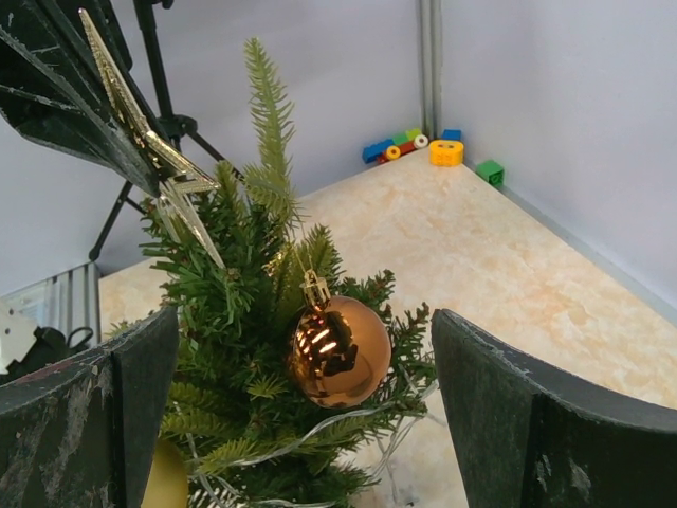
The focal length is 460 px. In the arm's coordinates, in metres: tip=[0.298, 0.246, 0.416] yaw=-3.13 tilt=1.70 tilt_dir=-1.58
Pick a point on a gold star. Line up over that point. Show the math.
Gold star: pixel (189, 182)
Spot straight below the gripper: (326, 401)
Error right in the picture ≈ -0.037 m
Error up in the picture ≈ 0.042 m
Picture right, in the arm's axes = (cos(yaw), sin(yaw)) = (cos(-3.13), sin(-3.13)) = (-1.000, -0.012)
Picture up, in the arm's axes = (-sin(yaw), cos(yaw)) = (0.012, -1.000)
Move = error right · picture right + error up · picture up = -0.037 · (-1.000, -0.012) + 0.042 · (0.012, -1.000) = (0.038, -0.042) m
New position = tip + move = (0.298, 0.246) + (0.038, -0.042) = (0.336, 0.204) m
Distance to move = √(0.038² + (-0.042)²) = 0.057 m
Lined up already (within 0.02 m)? 0.057 ≥ 0.02, so no
